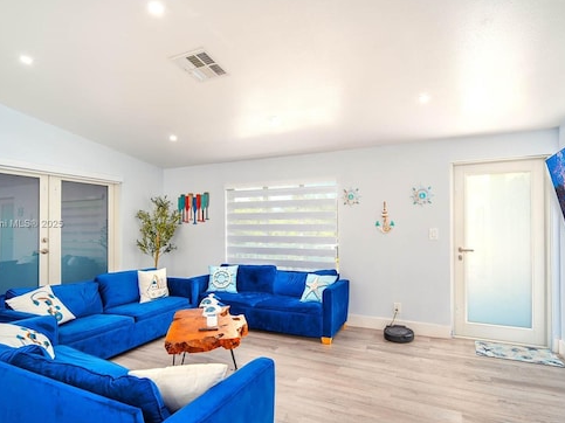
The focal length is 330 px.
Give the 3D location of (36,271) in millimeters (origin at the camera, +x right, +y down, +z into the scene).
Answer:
(-3089, 765, 4144)

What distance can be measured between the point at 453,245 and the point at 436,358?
4.49 ft

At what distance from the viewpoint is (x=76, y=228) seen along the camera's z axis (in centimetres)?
463

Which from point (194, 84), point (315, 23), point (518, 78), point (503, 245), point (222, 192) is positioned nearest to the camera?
point (315, 23)

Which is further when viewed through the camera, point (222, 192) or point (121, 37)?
point (222, 192)

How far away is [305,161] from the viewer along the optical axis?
188 inches

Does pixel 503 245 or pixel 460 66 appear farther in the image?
pixel 503 245

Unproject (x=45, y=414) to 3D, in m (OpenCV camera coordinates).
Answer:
(-0.95, 0.82, 1.29)

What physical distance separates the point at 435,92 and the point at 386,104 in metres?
0.44

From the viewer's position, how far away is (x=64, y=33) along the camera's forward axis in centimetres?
254

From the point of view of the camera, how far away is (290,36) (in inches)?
93.1

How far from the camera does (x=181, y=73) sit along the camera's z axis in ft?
9.66

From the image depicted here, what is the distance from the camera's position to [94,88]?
3292 millimetres

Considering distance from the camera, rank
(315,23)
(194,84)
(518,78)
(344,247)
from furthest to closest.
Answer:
1. (344,247)
2. (194,84)
3. (518,78)
4. (315,23)

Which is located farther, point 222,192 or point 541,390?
point 222,192

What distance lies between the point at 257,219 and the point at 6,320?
316 cm

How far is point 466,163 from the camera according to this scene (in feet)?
12.8

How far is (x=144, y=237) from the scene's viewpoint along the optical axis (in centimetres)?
541

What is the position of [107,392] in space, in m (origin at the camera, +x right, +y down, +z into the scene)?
(-0.68, 0.70, 1.25)

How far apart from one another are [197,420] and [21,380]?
2.72 ft

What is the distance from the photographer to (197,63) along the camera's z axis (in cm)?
278

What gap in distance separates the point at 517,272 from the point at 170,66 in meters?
4.19

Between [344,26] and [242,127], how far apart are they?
1.99m
